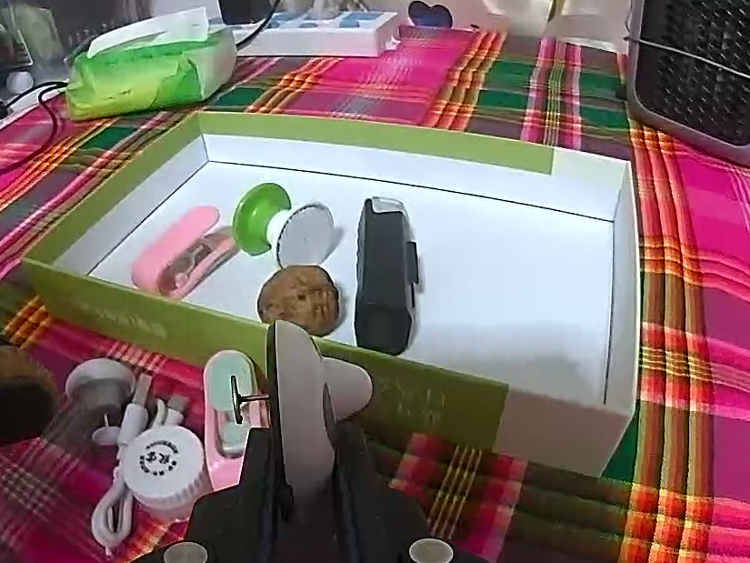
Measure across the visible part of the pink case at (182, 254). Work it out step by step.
Real span ≈ 2.7 cm
Opposite edges: (164, 234), (203, 278)
Span in pixels = √((203 - 164)² + (278 - 234)²) = 59 px
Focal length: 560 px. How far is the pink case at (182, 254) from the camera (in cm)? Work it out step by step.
Distance = focal length × real span / span in pixels = 560 × 2.7 / 59 = 25.6 cm
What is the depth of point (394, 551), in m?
0.083
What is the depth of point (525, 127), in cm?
33.5
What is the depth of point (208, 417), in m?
0.174
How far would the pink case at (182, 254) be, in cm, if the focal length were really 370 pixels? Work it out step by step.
Distance = focal length × real span / span in pixels = 370 × 2.7 / 59 = 16.9 cm
